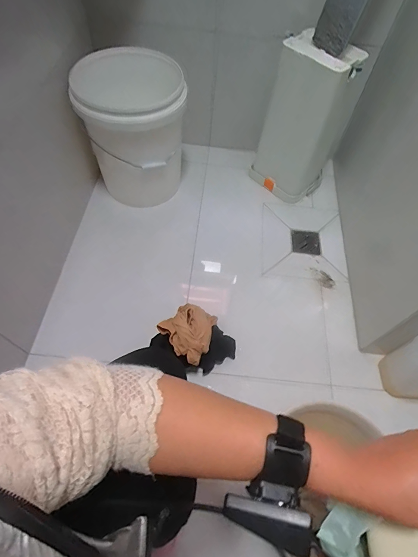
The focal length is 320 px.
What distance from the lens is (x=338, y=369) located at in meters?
0.869

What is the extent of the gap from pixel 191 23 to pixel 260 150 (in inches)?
16.90

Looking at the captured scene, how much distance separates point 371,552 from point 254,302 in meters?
0.691

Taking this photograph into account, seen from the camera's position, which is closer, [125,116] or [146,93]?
[125,116]

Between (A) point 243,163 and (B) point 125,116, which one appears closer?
(B) point 125,116

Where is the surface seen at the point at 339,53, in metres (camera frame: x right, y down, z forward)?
(0.330, -0.569, 0.811)

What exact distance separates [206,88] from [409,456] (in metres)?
1.200

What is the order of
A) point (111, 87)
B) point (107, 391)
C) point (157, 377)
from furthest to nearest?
point (111, 87) > point (157, 377) > point (107, 391)

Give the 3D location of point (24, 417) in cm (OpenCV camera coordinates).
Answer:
(-11.3, 8.5, 19.7)

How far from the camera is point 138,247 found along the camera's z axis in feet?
3.283

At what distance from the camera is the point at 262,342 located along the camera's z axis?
903 mm

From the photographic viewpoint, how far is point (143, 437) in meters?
0.244

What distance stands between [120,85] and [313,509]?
3.691 ft

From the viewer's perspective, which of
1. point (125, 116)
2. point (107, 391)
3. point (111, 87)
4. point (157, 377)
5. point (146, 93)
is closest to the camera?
point (107, 391)

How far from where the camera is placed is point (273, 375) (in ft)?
2.816

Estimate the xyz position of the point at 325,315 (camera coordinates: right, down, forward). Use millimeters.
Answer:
(343, 108, 948)

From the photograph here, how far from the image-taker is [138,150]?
906 millimetres

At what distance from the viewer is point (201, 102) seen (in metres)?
1.156

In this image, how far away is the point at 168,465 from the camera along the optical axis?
253 mm

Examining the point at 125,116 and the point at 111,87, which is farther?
the point at 111,87

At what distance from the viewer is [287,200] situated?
1.173m

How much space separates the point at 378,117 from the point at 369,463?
1.111 metres

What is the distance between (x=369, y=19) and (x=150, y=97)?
68.2 centimetres
